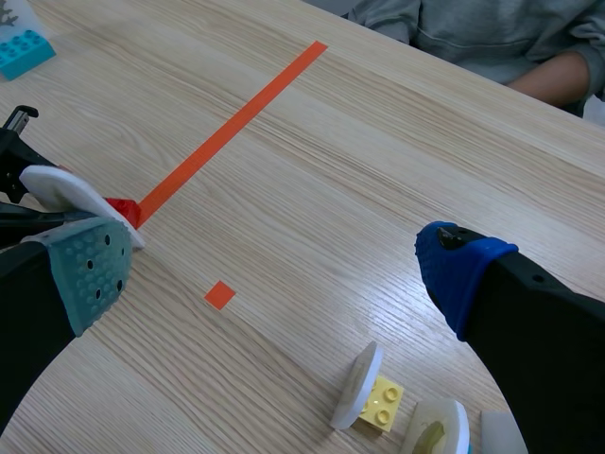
**Question:** Camera-to-point column 509, row 305 range? Reply in plain English.
**Answer:** In this image, the depth of point column 509, row 305 is roughly 3.1 in.

**Question:** Would you say point column 159, row 234 sits under 10 in away from the camera? Write 1 for yes and 0 for no.
**Answer:** 0

**Question:** Could you estimate how far point column 227, row 266 is from the camera? Reply in plain English.
**Answer:** Seen from the camera, point column 227, row 266 lies at a depth of 13.0 in.

**Question:** What's the depth of point column 308, row 333 in this frame? Reply in plain English.
**Answer:** The depth of point column 308, row 333 is 11.9 in.

**Question:** what is distance of point column 319, row 208 to the camera
Reply in plain English.
**Answer:** The camera is separated from point column 319, row 208 by 14.1 in.

**Question:** Of the two, point column 102, row 118 and point column 266, row 284, which one is farther back? Reply in plain English.
**Answer:** Of point column 102, row 118 and point column 266, row 284, the camera is farther from point column 102, row 118.

